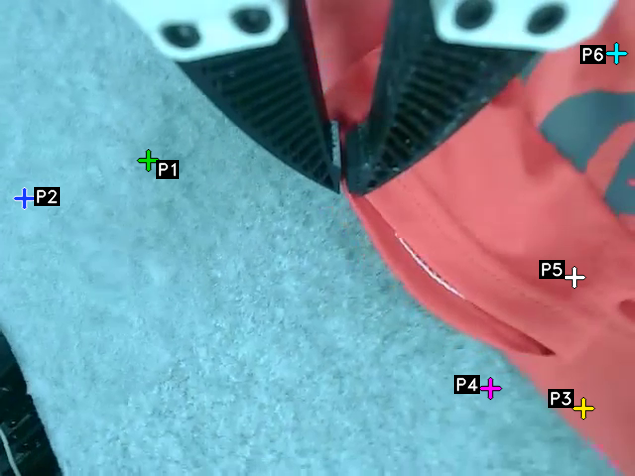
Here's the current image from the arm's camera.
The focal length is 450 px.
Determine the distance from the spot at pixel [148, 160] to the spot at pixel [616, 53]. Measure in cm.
20.8 cm.
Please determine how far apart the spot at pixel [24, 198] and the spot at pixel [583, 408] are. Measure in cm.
29.1 cm.
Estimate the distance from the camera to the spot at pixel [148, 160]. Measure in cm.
23.5 cm.
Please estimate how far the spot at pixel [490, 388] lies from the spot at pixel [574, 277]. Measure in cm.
5.4 cm.
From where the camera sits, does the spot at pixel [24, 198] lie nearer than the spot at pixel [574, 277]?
No.
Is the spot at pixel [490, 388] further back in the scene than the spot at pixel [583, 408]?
Yes.
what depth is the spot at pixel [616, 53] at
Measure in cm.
15.1 cm.
